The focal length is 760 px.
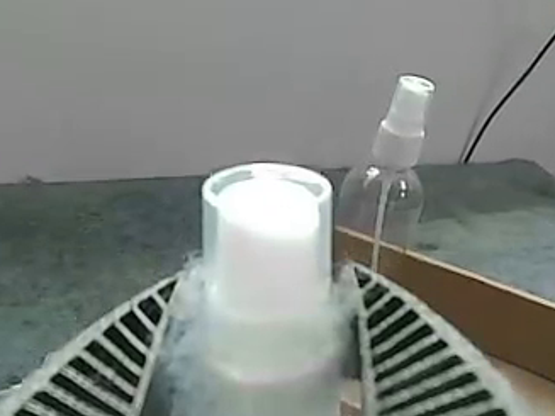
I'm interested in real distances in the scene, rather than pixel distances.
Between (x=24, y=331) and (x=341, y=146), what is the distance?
35.2 cm

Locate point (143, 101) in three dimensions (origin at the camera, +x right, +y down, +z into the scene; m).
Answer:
(-0.093, -0.074, 0.522)

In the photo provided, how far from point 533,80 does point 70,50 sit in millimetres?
450

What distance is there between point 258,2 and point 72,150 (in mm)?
166

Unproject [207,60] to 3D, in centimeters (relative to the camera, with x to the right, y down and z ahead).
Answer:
(-4.9, -10.4, 53.6)

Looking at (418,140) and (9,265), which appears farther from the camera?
(9,265)

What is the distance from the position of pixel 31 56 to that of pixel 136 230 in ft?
0.412

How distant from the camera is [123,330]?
11.7cm

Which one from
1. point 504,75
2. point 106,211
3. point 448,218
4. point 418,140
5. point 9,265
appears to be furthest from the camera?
point 504,75

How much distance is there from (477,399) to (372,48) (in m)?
0.544

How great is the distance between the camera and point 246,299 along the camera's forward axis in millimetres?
111

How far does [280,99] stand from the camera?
0.588m

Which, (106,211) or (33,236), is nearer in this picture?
(33,236)

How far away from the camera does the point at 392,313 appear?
11.2 centimetres

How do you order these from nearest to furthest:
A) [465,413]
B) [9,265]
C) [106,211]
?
[465,413]
[9,265]
[106,211]

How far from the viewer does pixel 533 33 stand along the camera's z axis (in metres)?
0.709

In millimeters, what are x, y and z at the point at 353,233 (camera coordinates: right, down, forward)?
(40, 13, 409)

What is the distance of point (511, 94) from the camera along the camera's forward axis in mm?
725

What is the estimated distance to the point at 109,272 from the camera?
42.9 cm

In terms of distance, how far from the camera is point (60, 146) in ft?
1.652

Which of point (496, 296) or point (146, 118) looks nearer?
point (496, 296)

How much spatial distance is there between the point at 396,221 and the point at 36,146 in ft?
0.799

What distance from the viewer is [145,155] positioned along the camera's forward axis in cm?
54.3
